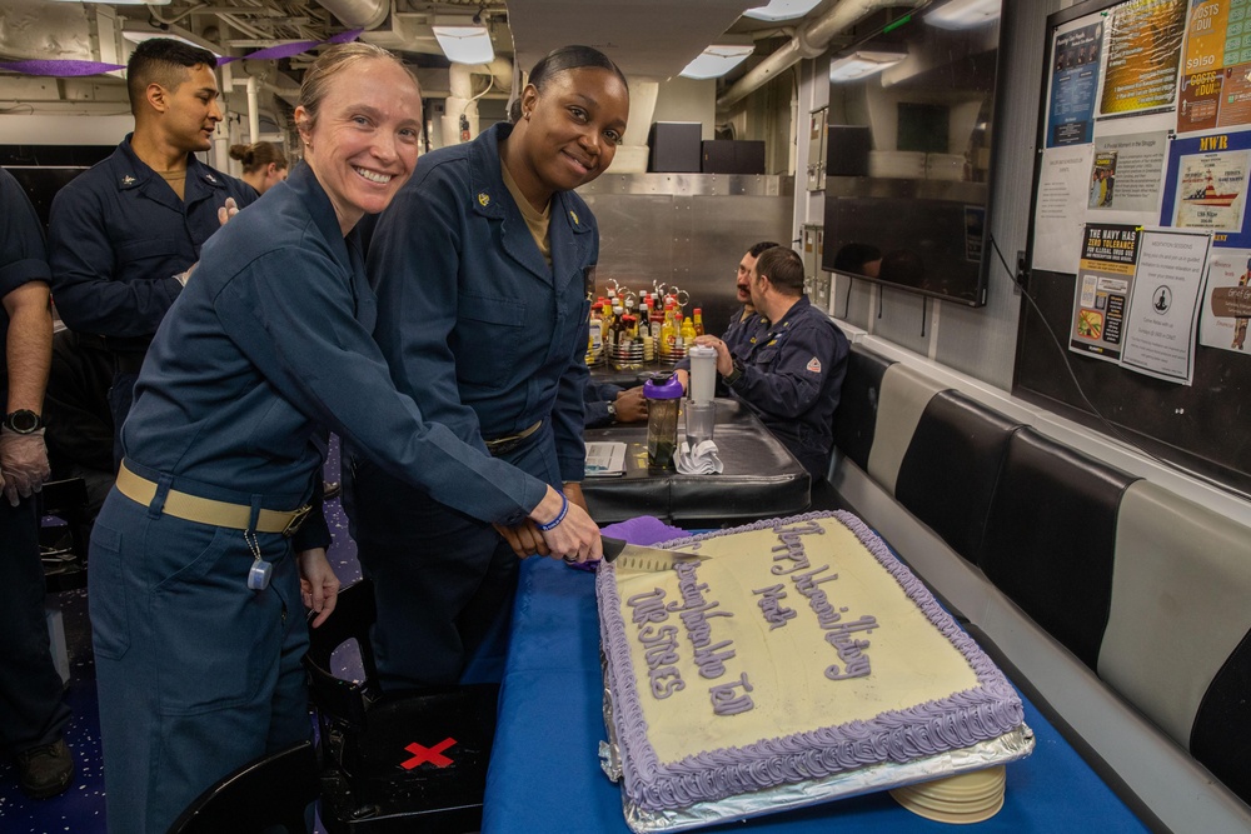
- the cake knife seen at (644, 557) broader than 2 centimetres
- Yep
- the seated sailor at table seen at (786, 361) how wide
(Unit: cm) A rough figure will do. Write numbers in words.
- Fifty centimetres
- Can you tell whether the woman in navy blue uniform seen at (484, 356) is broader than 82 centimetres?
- Nope
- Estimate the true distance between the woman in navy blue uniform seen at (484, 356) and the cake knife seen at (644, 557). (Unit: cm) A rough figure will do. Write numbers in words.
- Forty-nine centimetres
